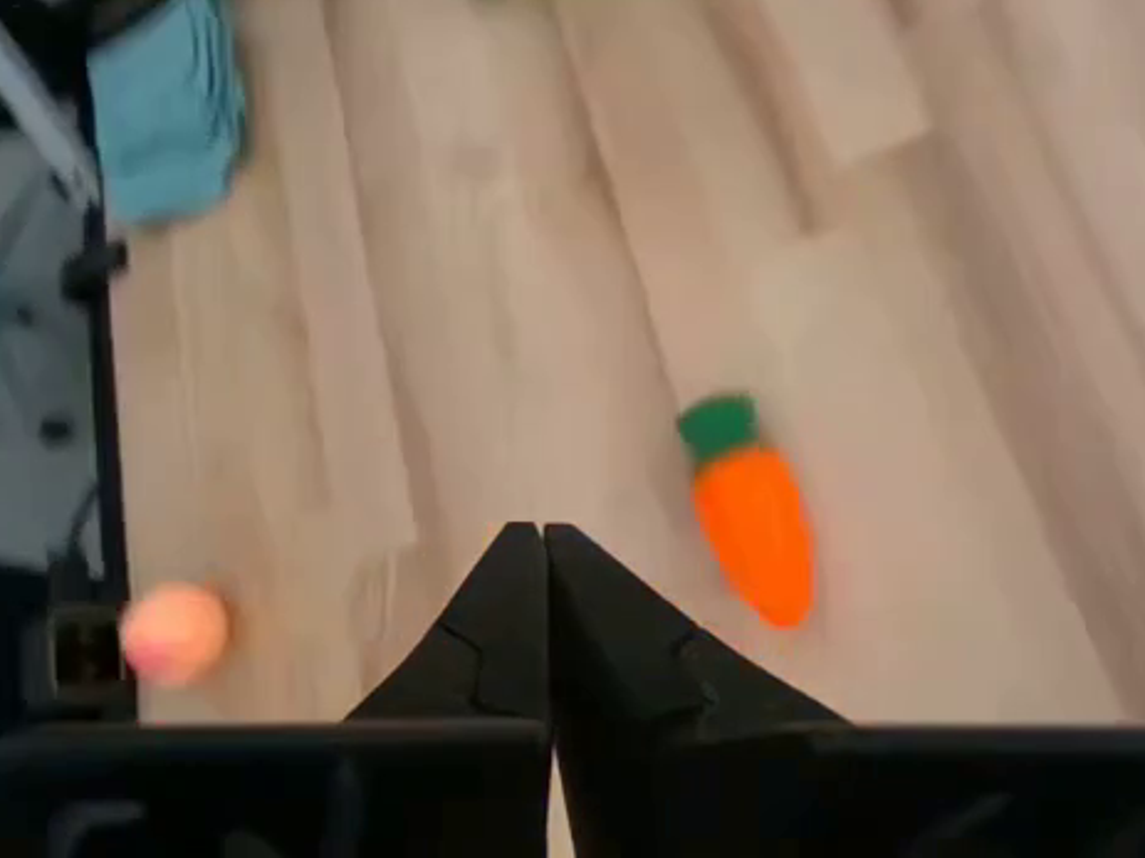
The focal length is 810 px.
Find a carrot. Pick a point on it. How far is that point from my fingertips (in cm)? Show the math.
Where the fingertips would meet: pixel (553, 557), depth ≈ 10.9 cm
Carrot: pixel (743, 488), depth ≈ 31.0 cm
Ahead = object depth - fingertip depth = 31.0 - 10.9 = 20.1 cm
Right of the fingertips ≈ 9.3 cm
Down from the fingertips ≈ 0.8 cm
Straight-line distance = sqrt(ahead^2 + right^2 + down^2) = sqrt(20.1^2 + 9.3^2 + 0.8^2) = 22.2 cm
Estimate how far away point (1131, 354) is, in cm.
29.0
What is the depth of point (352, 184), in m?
0.466
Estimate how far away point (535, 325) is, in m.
0.397
